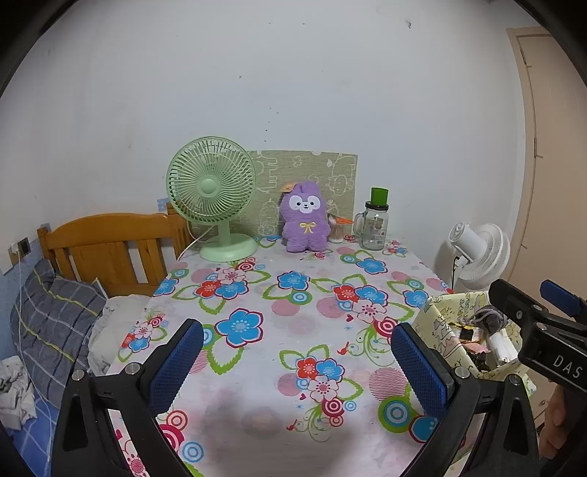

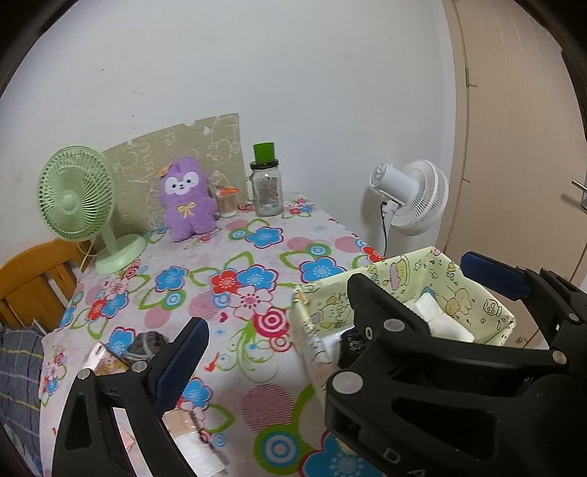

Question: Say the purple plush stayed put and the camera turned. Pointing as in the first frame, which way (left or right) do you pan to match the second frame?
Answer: Right

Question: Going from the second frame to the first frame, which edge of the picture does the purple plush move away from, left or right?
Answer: Left

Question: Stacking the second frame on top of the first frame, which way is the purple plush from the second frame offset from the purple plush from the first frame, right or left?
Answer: Left

